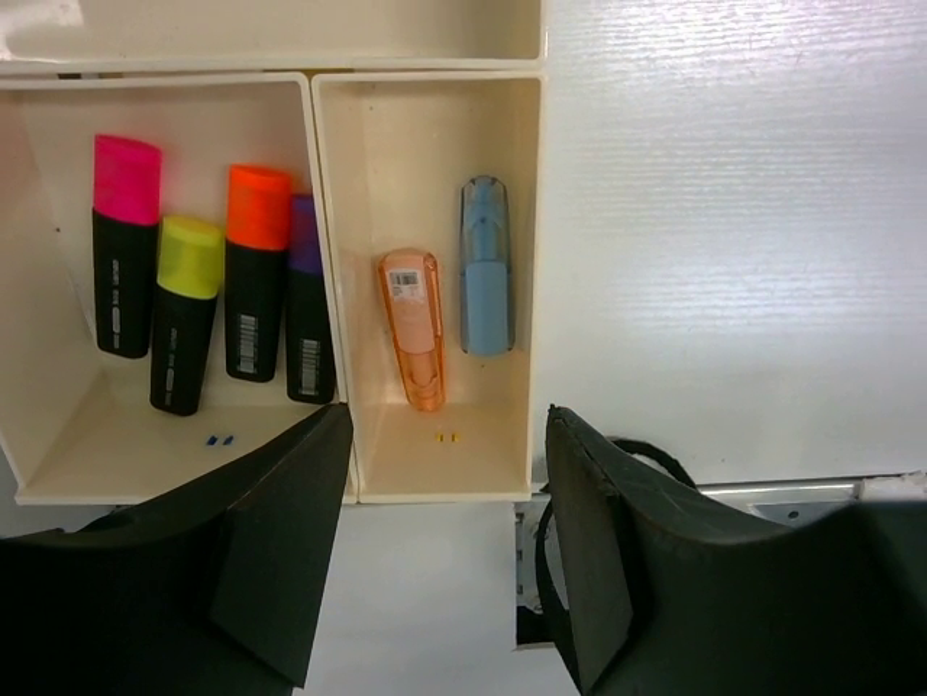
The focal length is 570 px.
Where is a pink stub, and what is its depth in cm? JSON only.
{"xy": [126, 166], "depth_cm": 23.6}
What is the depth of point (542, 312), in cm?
28.6
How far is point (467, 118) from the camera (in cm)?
24.5
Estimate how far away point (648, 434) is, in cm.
31.7
